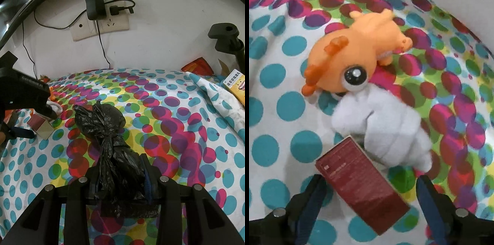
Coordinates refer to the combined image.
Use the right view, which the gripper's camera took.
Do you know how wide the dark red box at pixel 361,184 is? 0.028 meters
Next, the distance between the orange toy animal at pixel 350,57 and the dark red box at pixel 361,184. 0.075 meters
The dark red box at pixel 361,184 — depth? 0.102 meters
